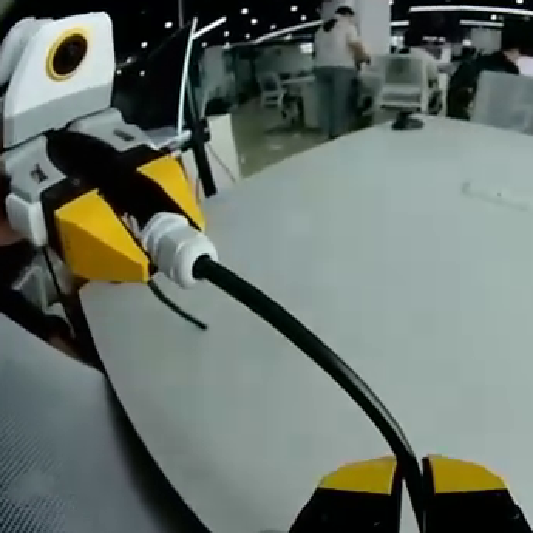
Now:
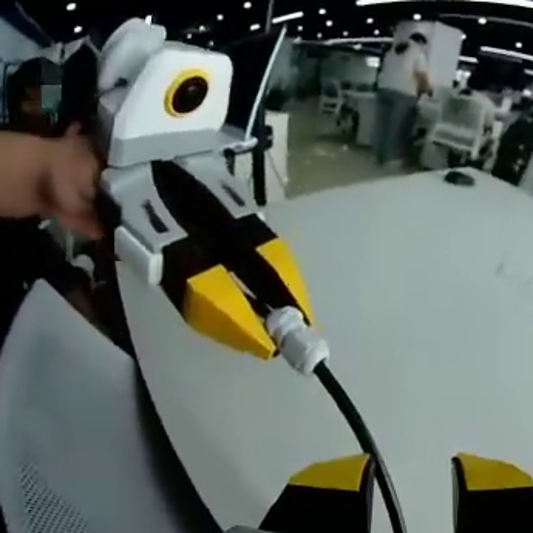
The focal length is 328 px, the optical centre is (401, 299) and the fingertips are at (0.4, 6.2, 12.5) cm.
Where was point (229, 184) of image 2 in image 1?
[122, 130]
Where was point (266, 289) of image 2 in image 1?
[145, 204]
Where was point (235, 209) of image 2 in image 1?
[121, 144]
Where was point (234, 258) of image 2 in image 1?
[110, 183]
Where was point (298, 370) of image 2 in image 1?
[175, 280]
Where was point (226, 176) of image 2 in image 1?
[120, 126]
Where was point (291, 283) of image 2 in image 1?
[177, 195]
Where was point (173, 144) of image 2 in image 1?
[63, 109]
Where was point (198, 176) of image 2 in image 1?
[90, 133]
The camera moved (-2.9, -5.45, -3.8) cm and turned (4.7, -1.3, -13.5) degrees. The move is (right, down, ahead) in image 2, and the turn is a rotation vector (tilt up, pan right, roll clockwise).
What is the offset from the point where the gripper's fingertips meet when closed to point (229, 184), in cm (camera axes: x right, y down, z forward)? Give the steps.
In image 1: (122, 130)
Lens distortion: too large to triangulate
Depth ≈ 16.4 cm
Right of the camera ≈ -10.1 cm
Down from the camera ≈ -6.7 cm
From the fingertips = (right, down, depth) - fingertips = (-10.1, -6.7, 16.4) - (0.4, 6.2, 12.5) = (-10.5, -12.9, 3.9) cm
Would closing now pinch that exact spot? no
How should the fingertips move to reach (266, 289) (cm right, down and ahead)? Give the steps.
In image 1: (145, 204)
Lens distortion: too large to triangulate
Depth ≈ 14.6 cm
Right of the camera ≈ -6.4 cm
Down from the camera ≈ -0.5 cm
From the fingertips = (right, down, depth) - fingertips = (-6.4, -0.5, 14.6) - (0.4, 6.2, 12.5) = (-6.8, -6.7, 2.1) cm
Would closing now pinch that exact spot? no
